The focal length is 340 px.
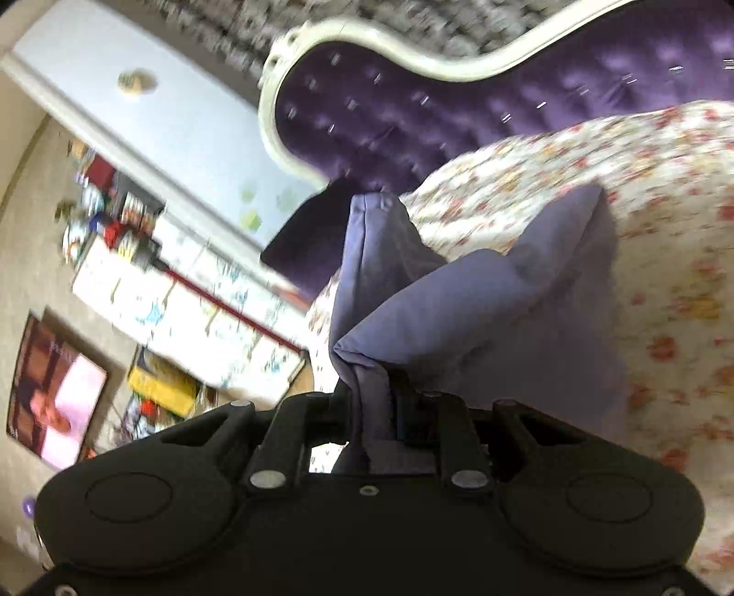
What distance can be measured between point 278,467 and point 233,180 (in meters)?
1.066

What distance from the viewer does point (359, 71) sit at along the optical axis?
2.173ft

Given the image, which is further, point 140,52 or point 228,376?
point 228,376

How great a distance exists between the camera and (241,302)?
1409 millimetres

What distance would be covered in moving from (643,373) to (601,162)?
0.303 meters

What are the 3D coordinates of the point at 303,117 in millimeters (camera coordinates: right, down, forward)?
(-178, -481, 790)

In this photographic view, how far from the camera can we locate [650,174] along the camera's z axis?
275 mm

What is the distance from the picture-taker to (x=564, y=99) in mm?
427

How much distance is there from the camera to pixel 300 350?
120.3cm

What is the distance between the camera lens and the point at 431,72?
1.973 feet

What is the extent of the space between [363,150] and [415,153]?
13.7cm

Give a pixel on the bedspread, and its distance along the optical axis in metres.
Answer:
(665,284), 0.212 metres

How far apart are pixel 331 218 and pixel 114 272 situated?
3.336 ft

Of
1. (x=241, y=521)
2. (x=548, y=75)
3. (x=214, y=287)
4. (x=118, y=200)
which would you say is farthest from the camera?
(x=214, y=287)

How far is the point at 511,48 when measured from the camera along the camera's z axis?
17.40 inches

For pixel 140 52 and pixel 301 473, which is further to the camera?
pixel 140 52

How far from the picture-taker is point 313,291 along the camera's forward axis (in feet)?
2.835

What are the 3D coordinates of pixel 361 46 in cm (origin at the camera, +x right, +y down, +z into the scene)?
(-2.2, -58.0, 62.0)
